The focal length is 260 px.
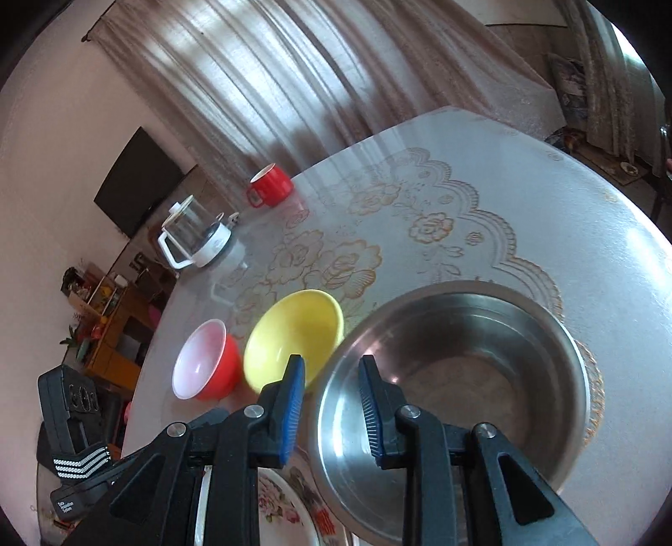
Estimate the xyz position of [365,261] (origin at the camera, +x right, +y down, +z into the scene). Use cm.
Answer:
(4.3, -3.9, 30.7)

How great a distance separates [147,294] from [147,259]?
1.352 feet

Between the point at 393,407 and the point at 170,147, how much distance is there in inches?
84.79

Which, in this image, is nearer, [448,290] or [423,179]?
[448,290]

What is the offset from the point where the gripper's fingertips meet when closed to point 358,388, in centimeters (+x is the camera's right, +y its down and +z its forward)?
(2.0, 3.2, 4.8)

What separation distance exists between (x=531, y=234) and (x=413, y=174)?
0.750 ft

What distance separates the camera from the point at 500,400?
0.142 metres

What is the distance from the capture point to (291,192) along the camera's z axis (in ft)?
1.982

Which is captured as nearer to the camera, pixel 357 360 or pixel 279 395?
pixel 279 395

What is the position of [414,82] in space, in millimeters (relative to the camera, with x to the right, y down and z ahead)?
(499, -1236, 1070)

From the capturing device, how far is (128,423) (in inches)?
15.71

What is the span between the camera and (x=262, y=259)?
0.462 meters

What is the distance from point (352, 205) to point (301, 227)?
4.06 inches

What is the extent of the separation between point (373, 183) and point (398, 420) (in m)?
0.424

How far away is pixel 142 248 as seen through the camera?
6.744 feet

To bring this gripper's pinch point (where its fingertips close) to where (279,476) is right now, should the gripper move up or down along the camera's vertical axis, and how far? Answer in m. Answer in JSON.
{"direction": "down", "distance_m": 0.100}

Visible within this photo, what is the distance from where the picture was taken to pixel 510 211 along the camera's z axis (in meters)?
0.229

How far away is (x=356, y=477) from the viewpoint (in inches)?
5.46

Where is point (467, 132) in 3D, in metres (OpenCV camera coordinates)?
(0.270, -0.317, 0.380)

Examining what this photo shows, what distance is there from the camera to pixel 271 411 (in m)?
0.081

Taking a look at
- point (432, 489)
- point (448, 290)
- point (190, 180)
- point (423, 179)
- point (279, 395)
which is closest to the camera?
point (432, 489)

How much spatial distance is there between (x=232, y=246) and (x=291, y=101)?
50.40 inches

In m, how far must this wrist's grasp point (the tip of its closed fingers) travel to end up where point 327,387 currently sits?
0.051

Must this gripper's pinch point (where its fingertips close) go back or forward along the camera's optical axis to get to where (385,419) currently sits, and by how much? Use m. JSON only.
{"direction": "back", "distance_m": 0.053}

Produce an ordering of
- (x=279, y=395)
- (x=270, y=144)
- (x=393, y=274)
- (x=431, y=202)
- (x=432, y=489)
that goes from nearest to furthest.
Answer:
(x=432, y=489) < (x=279, y=395) < (x=393, y=274) < (x=431, y=202) < (x=270, y=144)

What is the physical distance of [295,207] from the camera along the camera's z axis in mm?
530

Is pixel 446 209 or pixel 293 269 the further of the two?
pixel 293 269
